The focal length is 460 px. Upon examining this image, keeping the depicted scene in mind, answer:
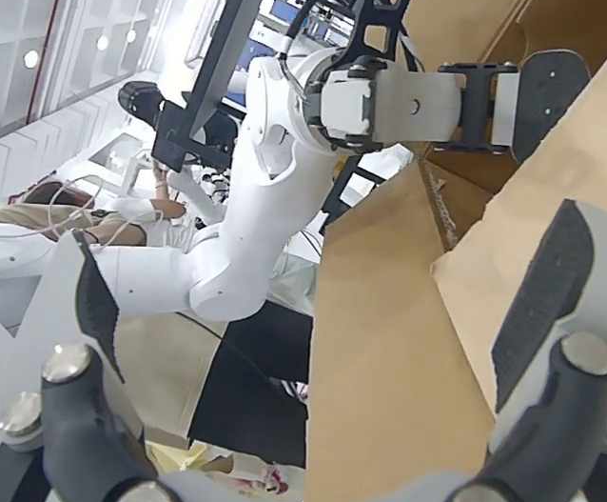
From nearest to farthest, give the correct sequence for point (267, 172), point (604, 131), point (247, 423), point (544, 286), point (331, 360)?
point (544, 286) < point (604, 131) < point (331, 360) < point (267, 172) < point (247, 423)

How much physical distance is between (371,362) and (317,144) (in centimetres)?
16.3

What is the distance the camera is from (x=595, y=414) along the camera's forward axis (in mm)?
70

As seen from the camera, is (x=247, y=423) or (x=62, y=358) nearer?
(x=62, y=358)

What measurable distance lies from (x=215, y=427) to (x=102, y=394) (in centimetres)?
97.4

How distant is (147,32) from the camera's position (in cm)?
591.1

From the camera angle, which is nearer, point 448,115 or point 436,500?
point 436,500

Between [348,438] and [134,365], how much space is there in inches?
30.61

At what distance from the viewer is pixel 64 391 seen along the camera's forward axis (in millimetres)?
80

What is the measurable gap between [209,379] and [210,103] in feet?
1.821

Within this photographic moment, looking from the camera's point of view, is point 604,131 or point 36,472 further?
point 604,131

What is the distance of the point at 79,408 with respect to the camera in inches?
3.05

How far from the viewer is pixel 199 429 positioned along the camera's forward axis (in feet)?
3.228

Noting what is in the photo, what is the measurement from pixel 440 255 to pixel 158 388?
2.625ft

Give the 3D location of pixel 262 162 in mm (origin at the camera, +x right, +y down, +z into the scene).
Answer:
(-38, -73, 410)

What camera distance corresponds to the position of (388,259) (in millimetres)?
353

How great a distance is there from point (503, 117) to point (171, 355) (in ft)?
2.898

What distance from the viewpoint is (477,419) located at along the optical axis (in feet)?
0.721

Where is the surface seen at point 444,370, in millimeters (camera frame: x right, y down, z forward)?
(74, 65, 251)

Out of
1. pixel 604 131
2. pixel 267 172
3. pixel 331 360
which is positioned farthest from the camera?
pixel 267 172

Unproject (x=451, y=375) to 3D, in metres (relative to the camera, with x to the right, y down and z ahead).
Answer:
(0.075, 0.066, 0.245)

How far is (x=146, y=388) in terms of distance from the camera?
0.957 meters

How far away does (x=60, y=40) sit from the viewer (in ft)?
17.399
